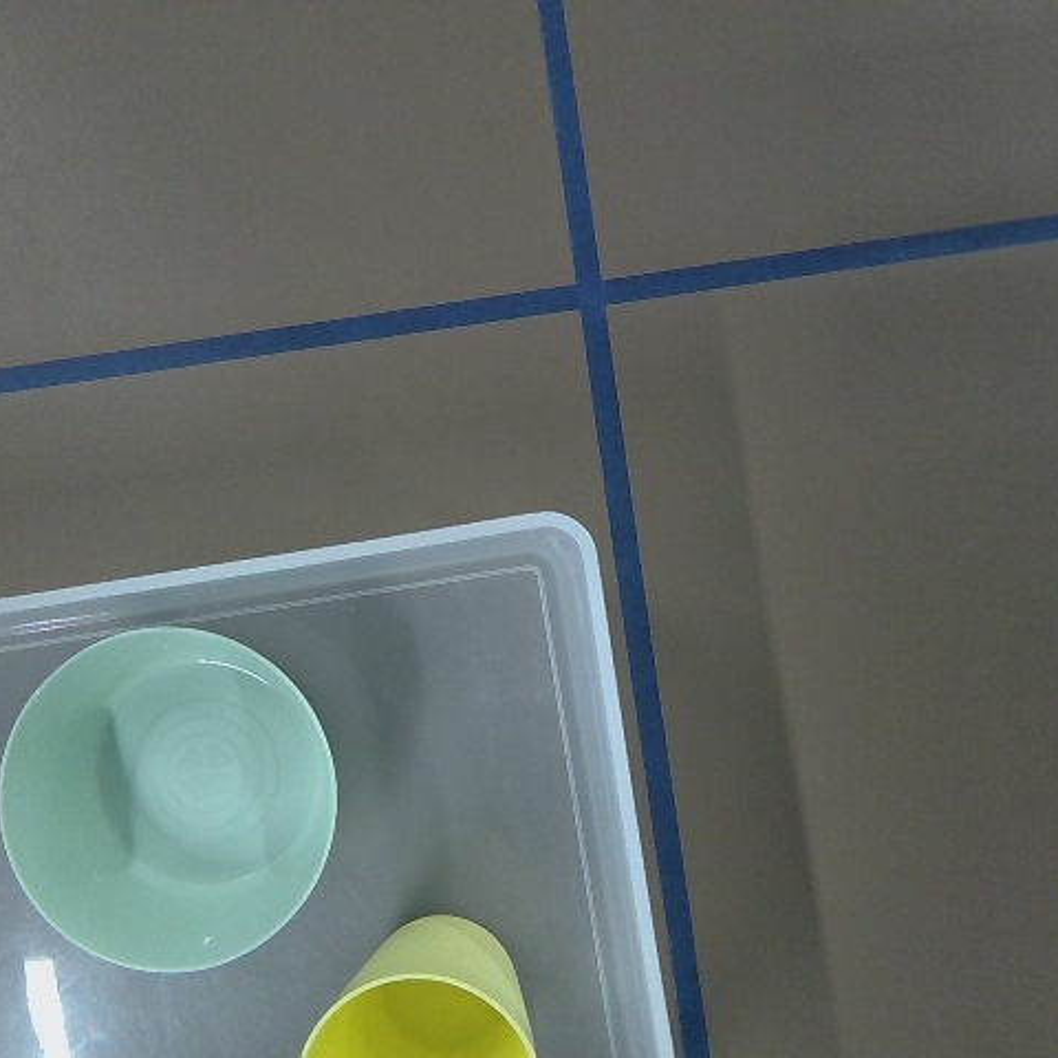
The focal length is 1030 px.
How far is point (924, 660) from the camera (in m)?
0.391
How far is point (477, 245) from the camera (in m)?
0.401
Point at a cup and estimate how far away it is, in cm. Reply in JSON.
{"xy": [426, 1006], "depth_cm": 38.4}
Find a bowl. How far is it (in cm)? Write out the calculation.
Pixel: (166, 796)
Opposite edges: (46, 678), (288, 919)
Size in pixels = sqrt((288 - 46)^2 + (919 - 678)^2) = 342 px
Physical size ≈ 12.8 cm
Distance = focal length * physical size / size in pixels = 1030 * 12.8 / 342 = 38.5 cm
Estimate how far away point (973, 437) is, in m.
0.393
